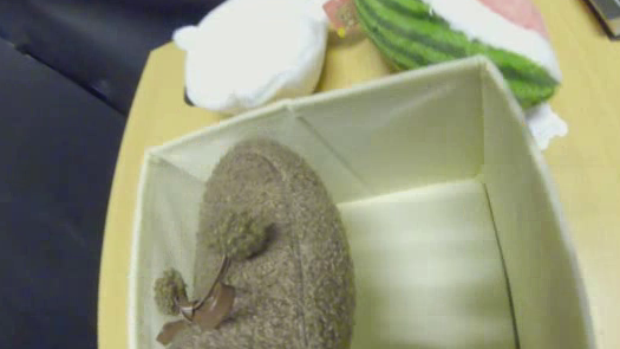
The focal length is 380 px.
Question: What's the distance to the white plush located at 253,49 from the camera position? Answer in cm. Return JSON.
Answer: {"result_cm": 32.4}

Question: Distance from camera: which is greater, the spot at 380,209 or the watermelon plush located at 445,2? Return JSON.
Answer: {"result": "spot at 380,209"}

Question: Tell me the distance from the viewpoint to the spot at 417,277. Answer in cm. Return JSON.
Answer: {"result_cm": 27.2}

Question: Give me the range from the camera to the spot at 371,209. Answer in cm. Return JSON.
Answer: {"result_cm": 31.6}

Question: Which one is deeper in the image, the spot at 214,156 or the spot at 472,75? Return JSON.
Answer: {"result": "spot at 214,156"}

Question: Say the depth of the spot at 611,112. Answer in cm. Return JSON.
Answer: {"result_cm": 26.8}

